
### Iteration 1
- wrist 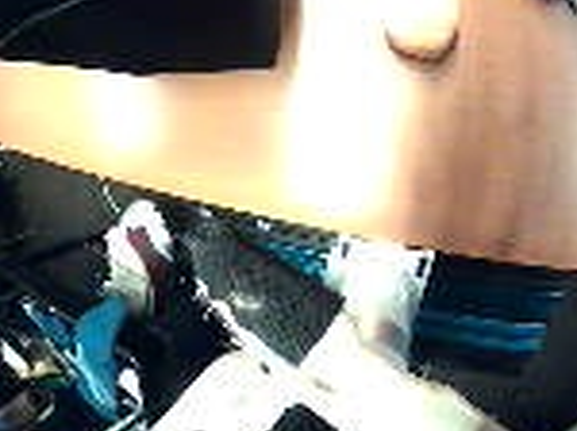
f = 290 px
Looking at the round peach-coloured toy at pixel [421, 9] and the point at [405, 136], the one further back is the point at [405, 136].
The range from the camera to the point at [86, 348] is 476 millimeters.

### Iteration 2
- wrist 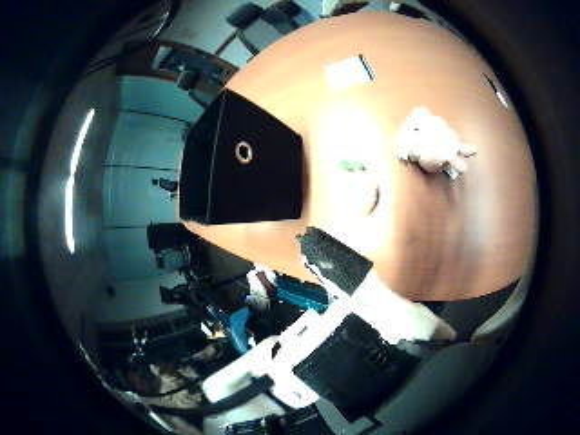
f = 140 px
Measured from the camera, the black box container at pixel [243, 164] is 242 millimeters away.
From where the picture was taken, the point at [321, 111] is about 364 millimeters away.
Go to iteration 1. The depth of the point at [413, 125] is 331 millimeters.
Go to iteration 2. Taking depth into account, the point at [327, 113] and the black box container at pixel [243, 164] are 317 millimeters apart.
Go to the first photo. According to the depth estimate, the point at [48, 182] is 1825 millimeters from the camera.
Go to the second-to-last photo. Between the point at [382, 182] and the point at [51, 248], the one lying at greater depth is the point at [51, 248].
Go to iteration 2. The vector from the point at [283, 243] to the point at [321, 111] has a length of 458 millimeters.
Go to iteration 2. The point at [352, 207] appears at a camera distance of 258 millimeters.
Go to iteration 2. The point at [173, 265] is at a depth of 2594 millimeters.
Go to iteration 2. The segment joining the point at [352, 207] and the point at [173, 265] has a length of 3985 millimeters.
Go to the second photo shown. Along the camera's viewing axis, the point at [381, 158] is 278 millimeters out.
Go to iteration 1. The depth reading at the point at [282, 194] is 401 millimeters.
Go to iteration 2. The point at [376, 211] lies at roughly 294 millimeters from the camera.
